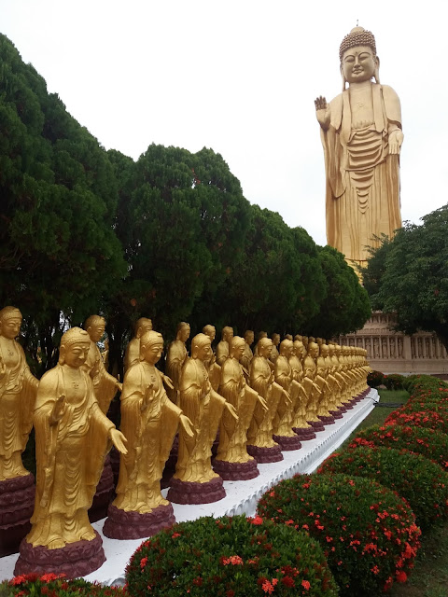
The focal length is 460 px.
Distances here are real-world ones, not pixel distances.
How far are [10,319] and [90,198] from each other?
1391 mm

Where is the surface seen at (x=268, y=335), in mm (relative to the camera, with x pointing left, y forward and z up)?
(-1041, 10867, -866)

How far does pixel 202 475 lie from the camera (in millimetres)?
5305

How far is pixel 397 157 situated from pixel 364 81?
5.67 metres

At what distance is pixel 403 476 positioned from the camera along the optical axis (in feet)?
15.4

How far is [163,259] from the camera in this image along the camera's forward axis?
20.3ft

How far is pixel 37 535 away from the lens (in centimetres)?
355

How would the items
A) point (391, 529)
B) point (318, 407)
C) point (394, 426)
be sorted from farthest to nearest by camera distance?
point (318, 407)
point (394, 426)
point (391, 529)

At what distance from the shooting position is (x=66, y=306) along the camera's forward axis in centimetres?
470

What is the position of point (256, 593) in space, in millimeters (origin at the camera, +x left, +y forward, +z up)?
(-171, 2459, -1570)

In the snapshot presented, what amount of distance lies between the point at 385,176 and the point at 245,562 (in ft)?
98.0

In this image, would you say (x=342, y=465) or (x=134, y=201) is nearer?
(x=342, y=465)

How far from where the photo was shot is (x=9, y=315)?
14.2ft

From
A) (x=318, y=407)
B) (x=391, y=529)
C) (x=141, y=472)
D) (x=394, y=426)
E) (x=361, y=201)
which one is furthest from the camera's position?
(x=361, y=201)

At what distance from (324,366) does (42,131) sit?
8607 millimetres

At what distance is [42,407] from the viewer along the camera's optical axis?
3611mm

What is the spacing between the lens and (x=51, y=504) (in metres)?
3.57

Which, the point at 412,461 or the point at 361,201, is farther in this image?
the point at 361,201

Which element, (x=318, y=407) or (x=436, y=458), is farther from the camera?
(x=318, y=407)

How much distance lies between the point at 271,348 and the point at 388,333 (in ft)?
68.9

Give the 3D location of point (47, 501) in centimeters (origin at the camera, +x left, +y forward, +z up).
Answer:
(136, 355, -156)

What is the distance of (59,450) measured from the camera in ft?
11.8

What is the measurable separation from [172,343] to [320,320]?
8.33 meters
